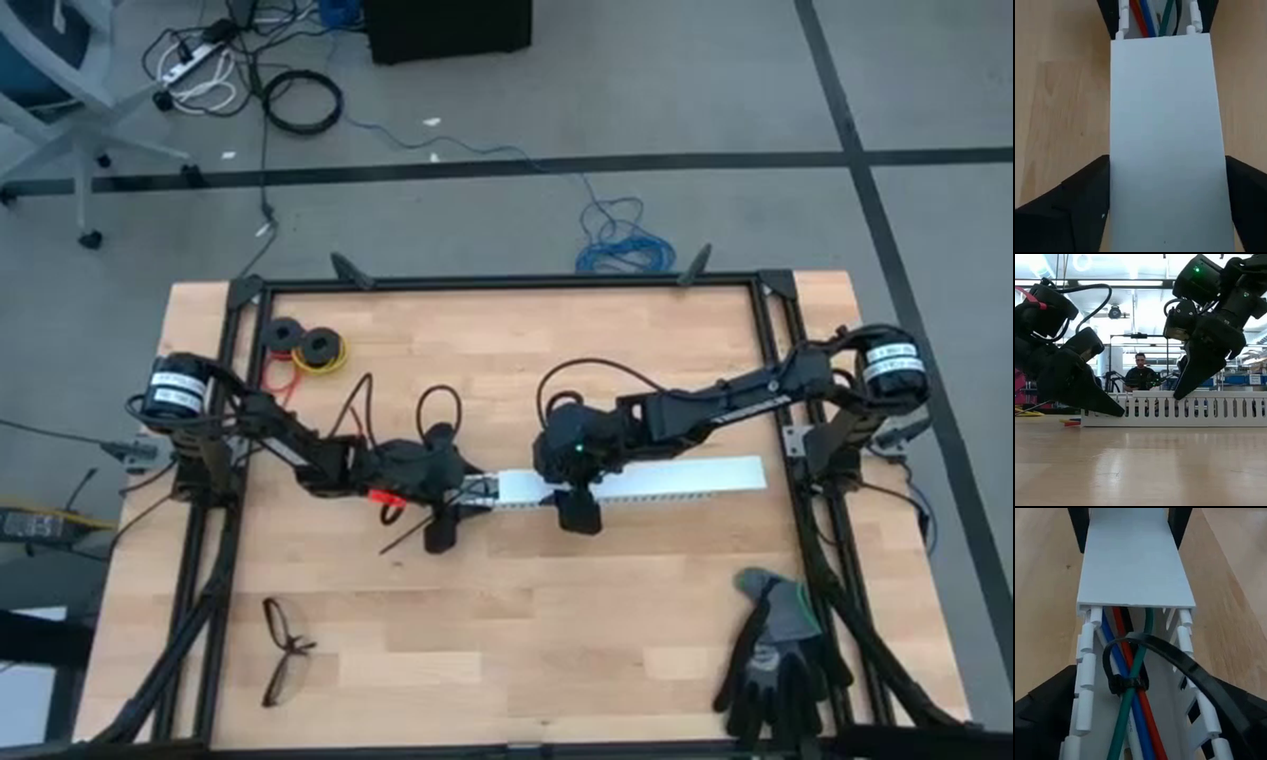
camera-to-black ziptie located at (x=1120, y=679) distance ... 104mm
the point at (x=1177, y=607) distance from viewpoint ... 93mm
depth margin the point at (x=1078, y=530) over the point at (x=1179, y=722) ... 27mm
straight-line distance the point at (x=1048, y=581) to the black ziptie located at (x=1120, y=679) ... 108mm
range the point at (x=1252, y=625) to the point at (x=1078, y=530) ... 131mm
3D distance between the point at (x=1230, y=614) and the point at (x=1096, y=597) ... 114mm
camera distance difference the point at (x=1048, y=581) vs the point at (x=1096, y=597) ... 77mm
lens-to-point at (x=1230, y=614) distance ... 171mm
